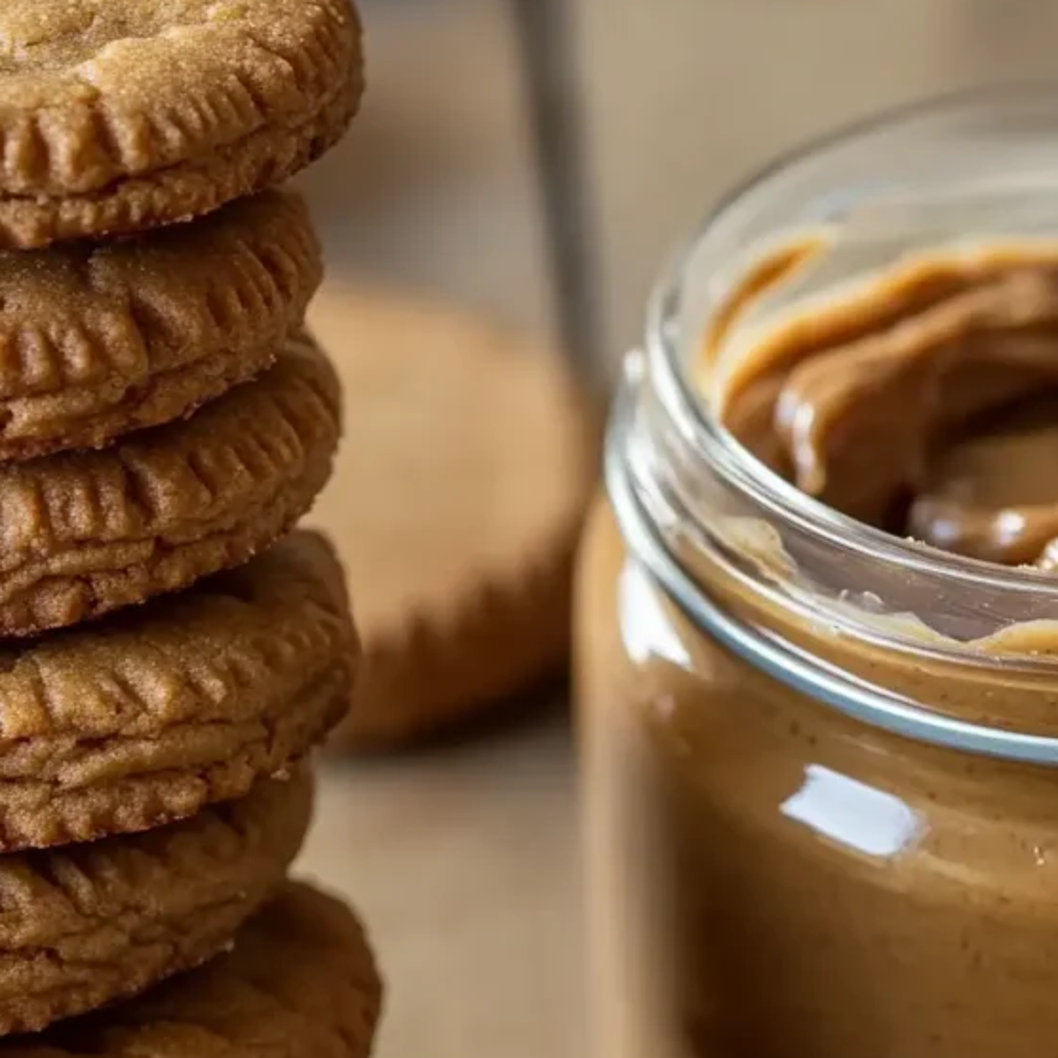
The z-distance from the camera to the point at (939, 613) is 30 cm.
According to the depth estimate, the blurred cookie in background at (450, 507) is 43 cm from the camera.
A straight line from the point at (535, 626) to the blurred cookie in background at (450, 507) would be 2 cm long.
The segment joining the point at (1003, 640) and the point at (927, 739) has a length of 1 cm.
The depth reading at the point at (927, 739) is 30 cm.
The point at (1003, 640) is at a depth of 30 cm.
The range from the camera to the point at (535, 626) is 42 cm.
